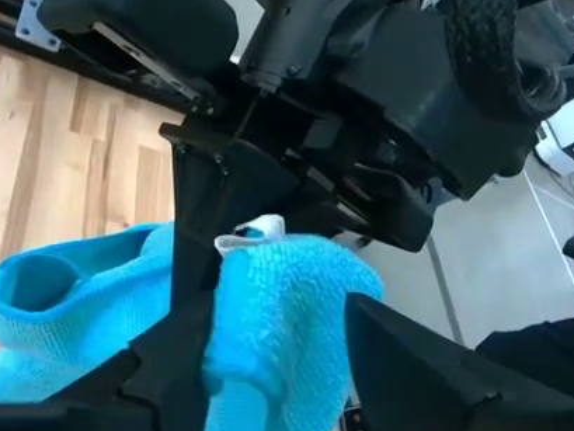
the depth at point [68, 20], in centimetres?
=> 13 cm.
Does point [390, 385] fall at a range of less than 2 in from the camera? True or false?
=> False.
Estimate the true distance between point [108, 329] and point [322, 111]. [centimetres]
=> 12 cm.
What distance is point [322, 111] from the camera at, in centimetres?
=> 17 cm.
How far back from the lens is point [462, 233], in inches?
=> 114 in.
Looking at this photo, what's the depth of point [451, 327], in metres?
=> 2.34 m.
